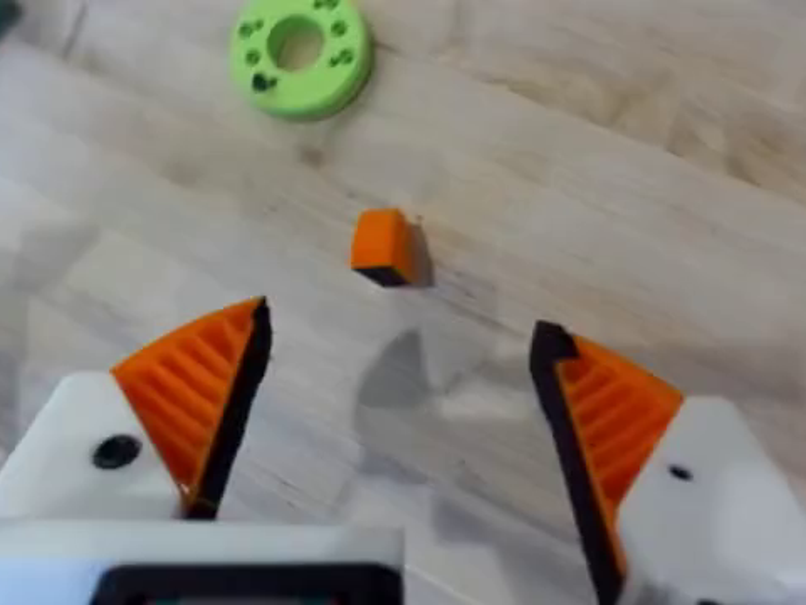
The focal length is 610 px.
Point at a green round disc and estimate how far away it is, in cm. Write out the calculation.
Position in the image: (301, 93)
Endpoints: (230, 59), (371, 59)
Span in pixels = 371 − 230 = 141 px
Real span ≈ 9.0 cm
Depth = focal length × real span ÷ span in pixels = 610 × 9.0 ÷ 141 = 38.9 cm
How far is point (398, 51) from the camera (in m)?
0.389
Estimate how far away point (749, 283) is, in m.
0.340
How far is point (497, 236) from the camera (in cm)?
36.6
